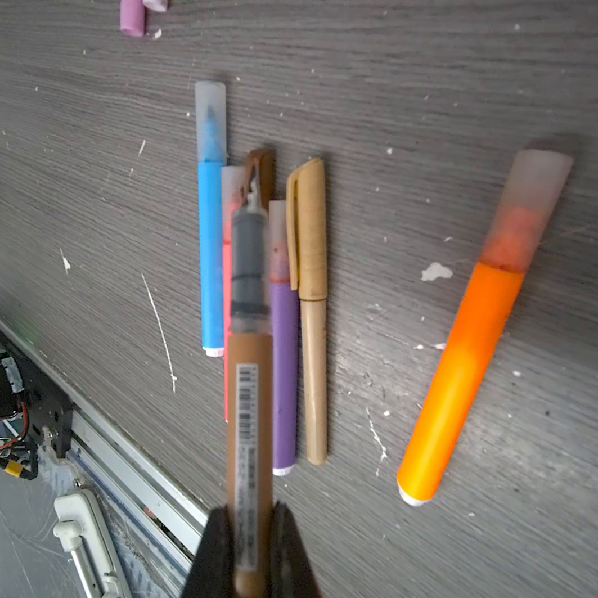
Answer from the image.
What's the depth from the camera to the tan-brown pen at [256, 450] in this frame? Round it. 7cm
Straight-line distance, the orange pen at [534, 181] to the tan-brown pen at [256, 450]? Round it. 12cm
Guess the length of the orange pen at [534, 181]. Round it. 13cm
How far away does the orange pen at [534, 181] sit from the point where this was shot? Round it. 12cm
